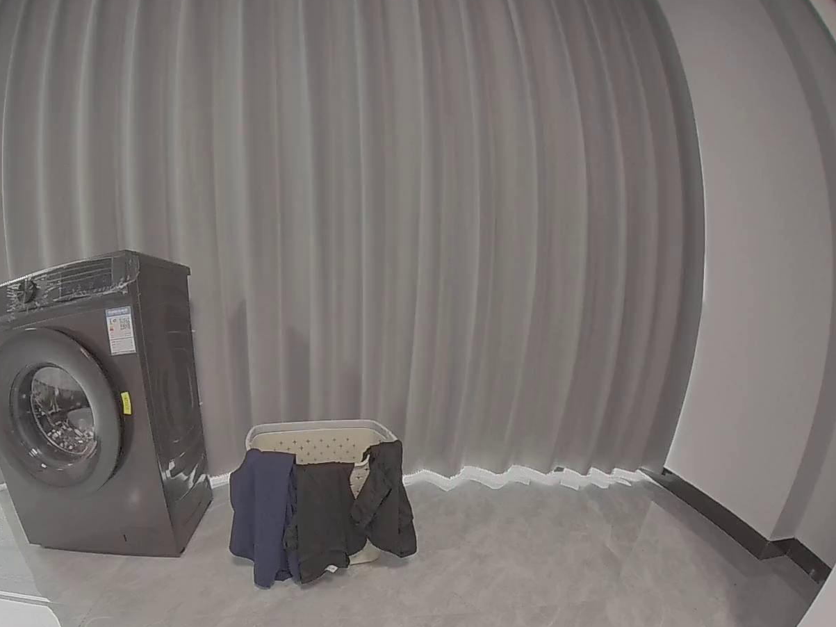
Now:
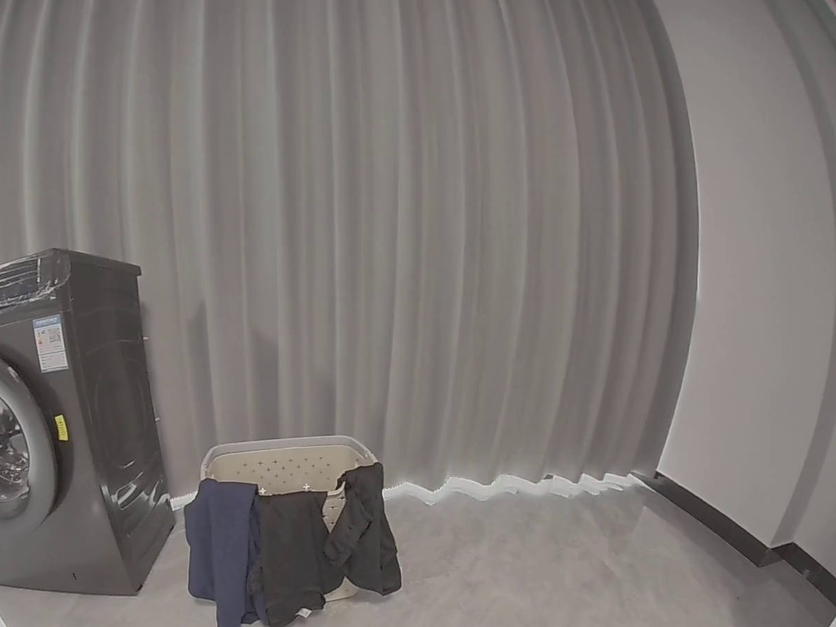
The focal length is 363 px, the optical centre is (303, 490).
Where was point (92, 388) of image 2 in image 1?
[152, 371]
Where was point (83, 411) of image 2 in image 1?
[145, 390]
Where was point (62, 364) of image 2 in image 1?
[130, 349]
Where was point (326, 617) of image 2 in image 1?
[349, 577]
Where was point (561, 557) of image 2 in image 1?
[565, 538]
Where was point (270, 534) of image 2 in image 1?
[305, 498]
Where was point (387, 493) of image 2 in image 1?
[406, 479]
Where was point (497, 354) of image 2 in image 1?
[509, 352]
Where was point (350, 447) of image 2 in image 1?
[374, 430]
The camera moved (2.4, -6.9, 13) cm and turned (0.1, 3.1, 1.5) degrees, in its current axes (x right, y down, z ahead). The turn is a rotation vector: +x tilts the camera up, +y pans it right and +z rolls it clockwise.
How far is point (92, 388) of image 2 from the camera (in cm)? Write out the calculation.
Match in image 1: (152, 371)
Lens distortion: too large to triangulate
Depth ≈ 69.8 cm
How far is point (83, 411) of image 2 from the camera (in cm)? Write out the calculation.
Match in image 1: (145, 390)
Lens distortion: too large to triangulate
Depth ≈ 67.4 cm
